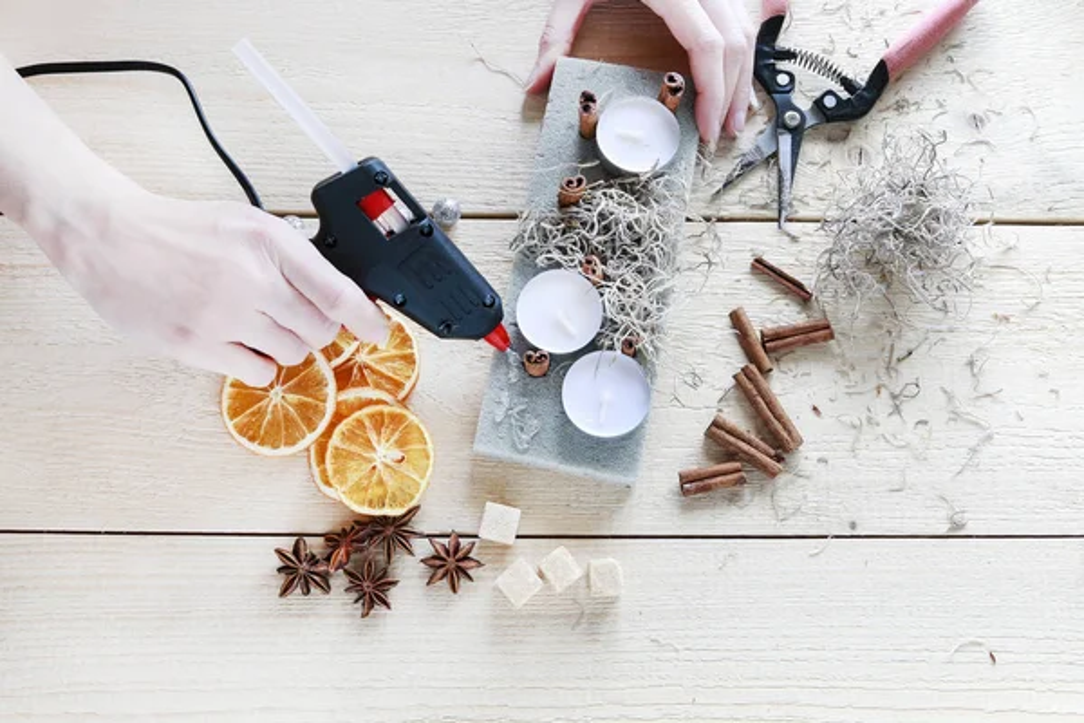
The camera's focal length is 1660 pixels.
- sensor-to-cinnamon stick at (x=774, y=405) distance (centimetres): 77
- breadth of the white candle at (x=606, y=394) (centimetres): 4
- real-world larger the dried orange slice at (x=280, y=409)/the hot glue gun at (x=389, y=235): hot glue gun
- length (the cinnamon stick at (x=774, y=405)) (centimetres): 4
